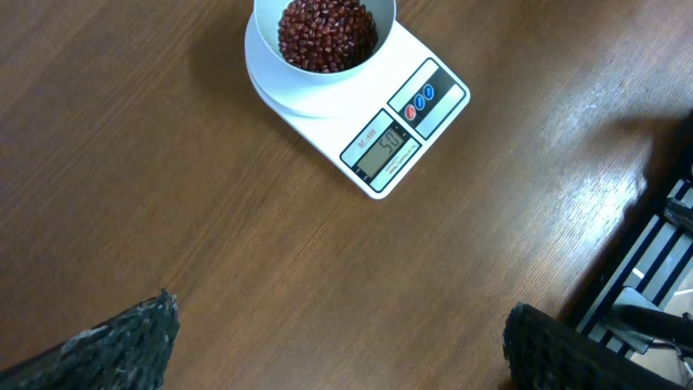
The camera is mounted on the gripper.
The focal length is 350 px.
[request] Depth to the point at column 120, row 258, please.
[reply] 0.356 meters or so.
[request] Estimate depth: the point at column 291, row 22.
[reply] 0.332 meters.
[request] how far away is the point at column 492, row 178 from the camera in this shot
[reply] I'd estimate 0.374 meters.
